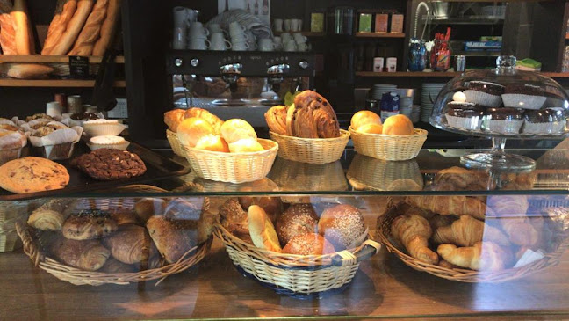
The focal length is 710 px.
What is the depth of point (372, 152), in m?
1.513
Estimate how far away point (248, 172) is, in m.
1.286
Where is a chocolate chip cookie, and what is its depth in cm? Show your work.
Location: (110, 164)
Edges: (71, 162), (145, 166)
Size in pixels = sqrt((145 - 71)**2 + (166 - 162)**2) = 74 px
True size ~ 13.9 cm
Distance = focal length * true size / size in pixels = 710 * 13.9 / 74 = 133.4 cm
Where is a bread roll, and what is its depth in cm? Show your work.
Location: (80, 253)
Edges: (50, 247), (108, 258)
Size in pixels = sqrt((108 - 50)**2 + (258 - 247)**2) = 59 px
True size ~ 11.0 cm
Distance = focal length * true size / size in pixels = 710 * 11.0 / 59 = 132.4 cm
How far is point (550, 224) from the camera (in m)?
1.429
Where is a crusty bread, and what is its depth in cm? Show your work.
Location: (262, 229)
Edges: (250, 206), (273, 251)
Size in pixels = sqrt((273 - 250)**2 + (251 - 206)**2) = 51 px
True size ~ 9.4 cm
Distance = focal length * true size / size in pixels = 710 * 9.4 / 51 = 130.9 cm
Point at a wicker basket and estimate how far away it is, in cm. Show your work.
Location: (105, 277)
Edges: (25, 251), (204, 256)
Size in pixels = sqrt((204 - 25)**2 + (256 - 251)**2) = 179 px
True size ~ 34.0 cm
Distance = focal length * true size / size in pixels = 710 * 34.0 / 179 = 134.9 cm
